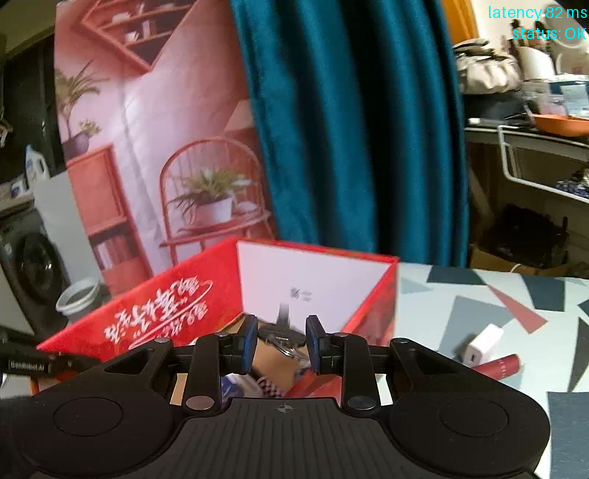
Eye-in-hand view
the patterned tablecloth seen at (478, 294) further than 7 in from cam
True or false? true
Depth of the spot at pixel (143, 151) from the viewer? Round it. roughly 35 in
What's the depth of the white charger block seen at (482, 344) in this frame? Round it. roughly 9 in
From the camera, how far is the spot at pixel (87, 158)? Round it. roughly 31 in
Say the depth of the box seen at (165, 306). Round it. roughly 12 in
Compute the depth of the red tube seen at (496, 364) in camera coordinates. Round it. roughly 8 in
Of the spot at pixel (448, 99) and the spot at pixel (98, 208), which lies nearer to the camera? the spot at pixel (448, 99)
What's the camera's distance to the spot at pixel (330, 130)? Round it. roughly 18 in
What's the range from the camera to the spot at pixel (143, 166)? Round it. roughly 35 in
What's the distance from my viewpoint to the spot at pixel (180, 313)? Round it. roughly 13 in
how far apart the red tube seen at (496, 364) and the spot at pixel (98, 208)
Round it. roughly 46 in
